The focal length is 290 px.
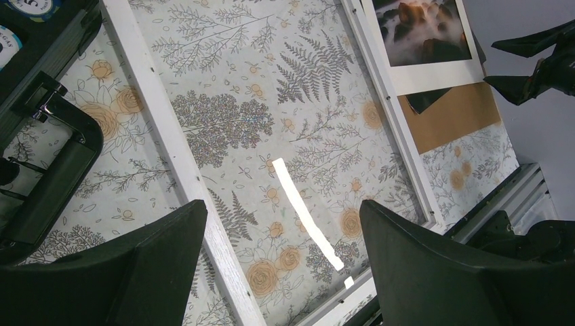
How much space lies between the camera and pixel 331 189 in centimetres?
39.8

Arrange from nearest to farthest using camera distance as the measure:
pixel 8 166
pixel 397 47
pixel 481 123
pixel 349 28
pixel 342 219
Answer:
1. pixel 8 166
2. pixel 342 219
3. pixel 349 28
4. pixel 397 47
5. pixel 481 123

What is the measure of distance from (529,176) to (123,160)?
80.5 cm

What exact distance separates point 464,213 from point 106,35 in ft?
1.98

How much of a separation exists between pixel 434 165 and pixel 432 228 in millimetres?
120

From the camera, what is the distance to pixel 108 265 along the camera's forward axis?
6.7cm

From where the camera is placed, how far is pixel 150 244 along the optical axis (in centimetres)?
8.8

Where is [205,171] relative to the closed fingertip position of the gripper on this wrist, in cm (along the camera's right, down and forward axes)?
(-9.0, -1.3, 17.3)

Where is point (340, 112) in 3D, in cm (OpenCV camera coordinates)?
(7.4, -7.8, 42.4)

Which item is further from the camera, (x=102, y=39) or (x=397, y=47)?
(x=397, y=47)

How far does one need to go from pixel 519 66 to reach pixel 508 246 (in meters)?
0.41

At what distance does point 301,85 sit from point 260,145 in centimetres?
10.7

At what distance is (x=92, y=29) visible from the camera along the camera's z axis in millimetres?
266

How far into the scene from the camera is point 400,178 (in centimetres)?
46.2

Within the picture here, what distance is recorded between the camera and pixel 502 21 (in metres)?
0.63

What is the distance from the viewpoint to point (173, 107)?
315 mm

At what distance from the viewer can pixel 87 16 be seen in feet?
0.81

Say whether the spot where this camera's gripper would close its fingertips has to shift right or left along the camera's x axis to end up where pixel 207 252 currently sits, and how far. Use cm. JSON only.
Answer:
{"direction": "left", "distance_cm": 8.0}

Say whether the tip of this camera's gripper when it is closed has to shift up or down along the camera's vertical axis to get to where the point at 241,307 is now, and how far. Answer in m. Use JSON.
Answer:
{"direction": "down", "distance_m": 0.125}

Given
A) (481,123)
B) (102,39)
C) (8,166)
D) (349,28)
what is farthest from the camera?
(481,123)

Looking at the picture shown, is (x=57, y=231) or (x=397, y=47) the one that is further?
(x=397, y=47)

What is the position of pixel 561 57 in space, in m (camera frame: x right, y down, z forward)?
(0.456, -0.182, 0.484)

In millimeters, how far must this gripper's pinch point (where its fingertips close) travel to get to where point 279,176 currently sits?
215

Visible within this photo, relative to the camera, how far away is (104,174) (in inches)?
10.88

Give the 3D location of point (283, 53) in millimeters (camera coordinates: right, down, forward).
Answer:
(-8, -152, 392)

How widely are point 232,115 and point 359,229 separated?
232 mm

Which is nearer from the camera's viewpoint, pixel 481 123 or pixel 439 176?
pixel 439 176
